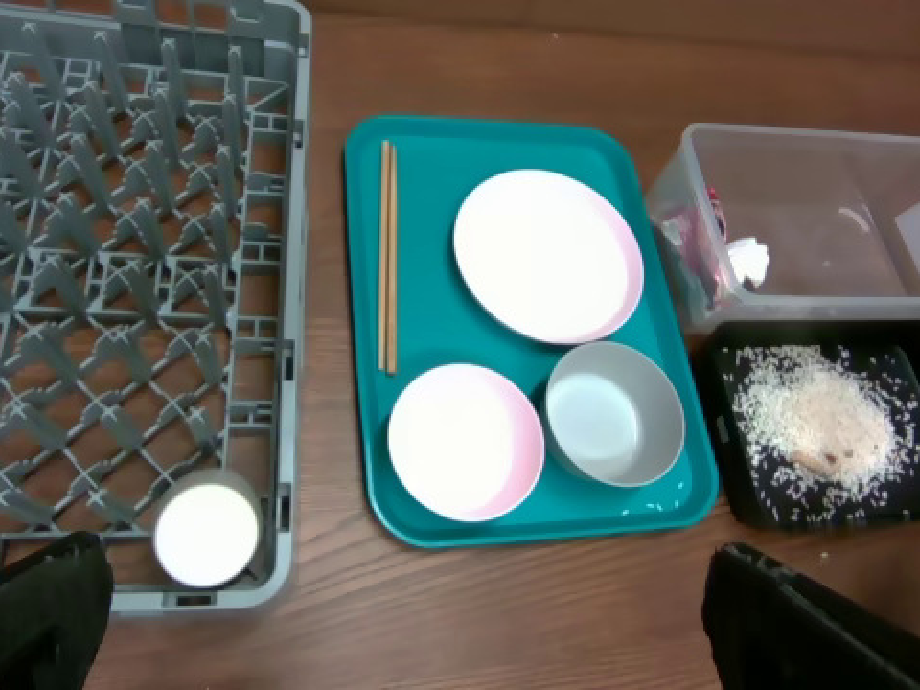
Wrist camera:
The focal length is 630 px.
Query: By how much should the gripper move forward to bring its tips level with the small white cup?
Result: about 19.4 centimeters
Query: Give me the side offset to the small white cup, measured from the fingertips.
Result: left 11.2 centimeters
